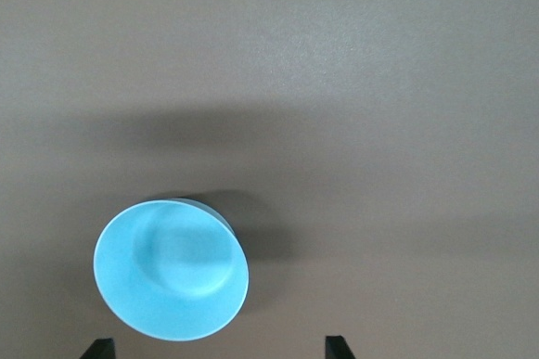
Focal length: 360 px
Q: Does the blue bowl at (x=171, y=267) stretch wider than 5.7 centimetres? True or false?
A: true
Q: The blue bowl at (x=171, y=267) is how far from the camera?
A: That's 32.0 centimetres.
